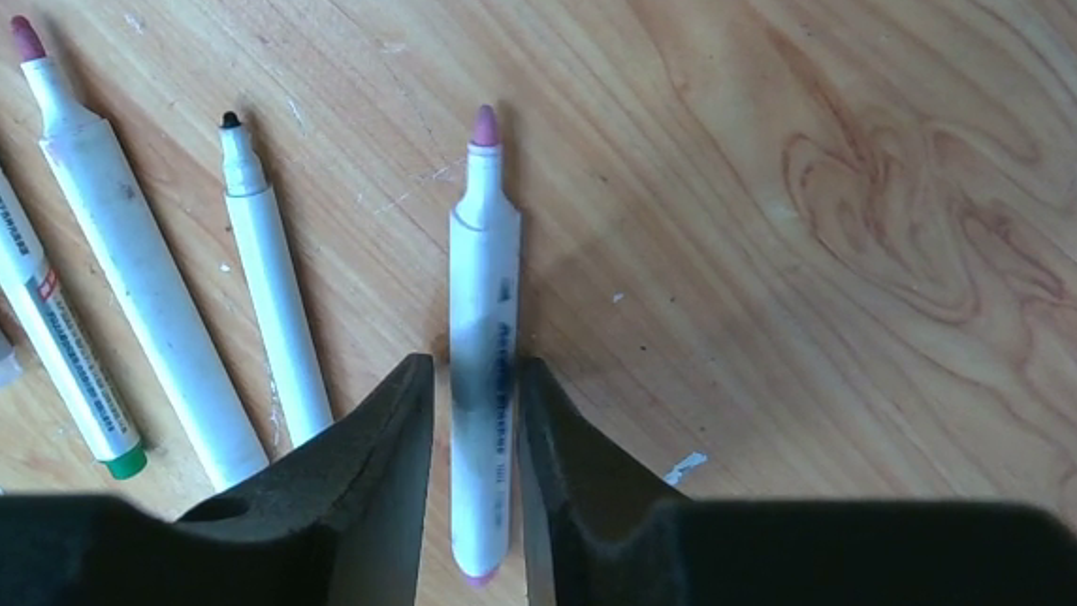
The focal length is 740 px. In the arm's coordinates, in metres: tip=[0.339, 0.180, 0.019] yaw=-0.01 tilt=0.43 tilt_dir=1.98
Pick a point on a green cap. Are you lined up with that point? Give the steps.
Green cap: pixel (132, 462)
Where the gripper would land: (475, 375)
Error right in the picture ≈ -0.087 m
Error up in the picture ≈ -0.036 m
Picture right, in the arm's axes = (cos(yaw), sin(yaw)) = (cos(-0.01), sin(-0.01)) = (1.000, -0.010)
Picture up, in the arm's axes = (-sin(yaw), cos(yaw)) = (0.010, 1.000)
Move = error right * picture right + error up * picture up = -0.087 * (1.000, -0.010) + (-0.036) * (0.010, 1.000) = (-0.087, -0.035) m
Target = tip + move = (0.339, 0.180) + (-0.087, -0.035) = (0.252, 0.145) m
Length of the move = sqrt((-0.087)^2 + (-0.035)^2) = 0.094 m
Lined up (within 0.02 m)? 0.094 >= 0.02, so no
